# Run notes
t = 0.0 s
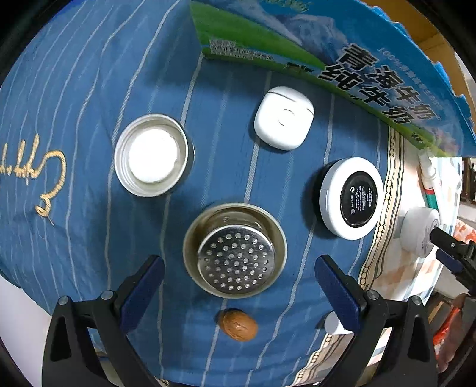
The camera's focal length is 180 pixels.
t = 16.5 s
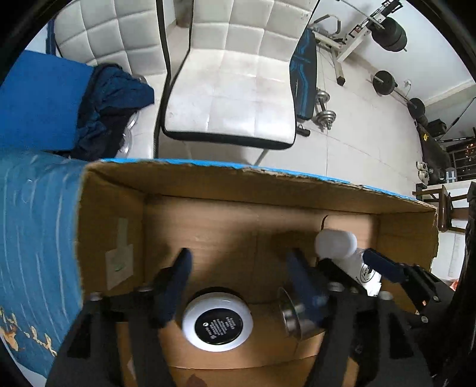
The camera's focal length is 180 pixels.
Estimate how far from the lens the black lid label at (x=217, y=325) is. approx. 5.7 inches
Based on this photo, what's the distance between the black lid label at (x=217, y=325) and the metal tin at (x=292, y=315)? approx. 2.8 inches
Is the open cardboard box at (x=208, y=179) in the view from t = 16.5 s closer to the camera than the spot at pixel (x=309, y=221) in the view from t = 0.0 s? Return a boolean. true
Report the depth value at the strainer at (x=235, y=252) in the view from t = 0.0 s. approx. 4.4 inches
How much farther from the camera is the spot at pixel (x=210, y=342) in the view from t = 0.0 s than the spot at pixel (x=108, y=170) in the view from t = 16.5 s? 3.7 inches
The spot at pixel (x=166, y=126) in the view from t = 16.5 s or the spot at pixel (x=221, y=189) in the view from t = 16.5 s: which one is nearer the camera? the spot at pixel (x=221, y=189) in the view from t = 16.5 s
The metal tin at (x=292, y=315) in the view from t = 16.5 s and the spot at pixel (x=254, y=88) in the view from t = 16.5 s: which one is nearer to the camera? the metal tin at (x=292, y=315) in the view from t = 16.5 s
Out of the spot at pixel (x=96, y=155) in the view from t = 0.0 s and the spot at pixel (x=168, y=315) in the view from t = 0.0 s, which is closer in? the spot at pixel (x=96, y=155) in the view from t = 0.0 s
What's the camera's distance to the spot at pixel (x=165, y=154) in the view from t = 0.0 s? approx. 5.2 inches
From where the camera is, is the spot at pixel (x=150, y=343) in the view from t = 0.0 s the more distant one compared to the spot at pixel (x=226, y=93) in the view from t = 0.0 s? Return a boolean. true
